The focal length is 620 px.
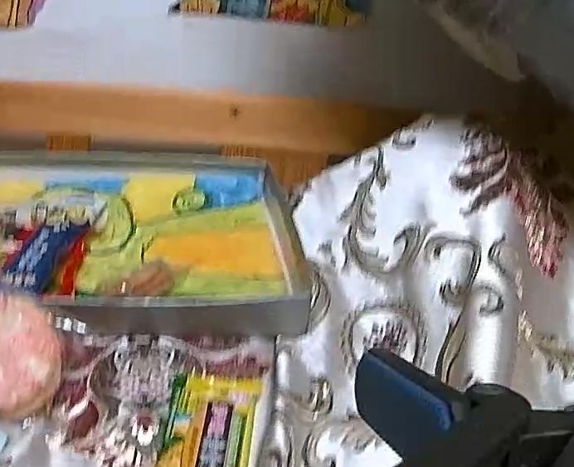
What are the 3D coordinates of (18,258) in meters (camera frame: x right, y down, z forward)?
(-0.201, 0.020, 0.432)

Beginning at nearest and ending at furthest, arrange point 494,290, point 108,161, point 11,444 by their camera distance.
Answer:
point 11,444 → point 494,290 → point 108,161

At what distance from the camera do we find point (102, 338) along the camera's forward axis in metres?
0.399

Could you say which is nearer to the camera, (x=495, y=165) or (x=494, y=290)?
(x=494, y=290)

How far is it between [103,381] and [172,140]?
325 millimetres

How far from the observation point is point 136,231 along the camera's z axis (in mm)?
537

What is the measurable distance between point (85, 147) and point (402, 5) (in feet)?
1.361

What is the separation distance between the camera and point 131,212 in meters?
0.565

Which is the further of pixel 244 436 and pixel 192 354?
pixel 192 354

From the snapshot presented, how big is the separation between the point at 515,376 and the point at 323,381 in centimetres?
12.6

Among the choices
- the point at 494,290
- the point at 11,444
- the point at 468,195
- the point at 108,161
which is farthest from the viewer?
the point at 108,161

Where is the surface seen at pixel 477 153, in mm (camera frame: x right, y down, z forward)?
(167, -67, 515)

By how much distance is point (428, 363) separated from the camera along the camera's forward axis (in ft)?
1.237

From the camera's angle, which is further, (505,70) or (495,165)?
(505,70)

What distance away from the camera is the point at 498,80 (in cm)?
75.0

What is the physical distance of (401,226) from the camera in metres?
0.497

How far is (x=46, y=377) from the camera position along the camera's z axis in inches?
13.02

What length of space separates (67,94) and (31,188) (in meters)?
0.110

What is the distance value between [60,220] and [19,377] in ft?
0.583

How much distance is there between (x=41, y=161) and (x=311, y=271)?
31.3 centimetres

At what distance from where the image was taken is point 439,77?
29.05 inches

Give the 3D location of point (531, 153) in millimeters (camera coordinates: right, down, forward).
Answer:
(228, -69, 533)

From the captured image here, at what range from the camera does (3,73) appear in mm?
647
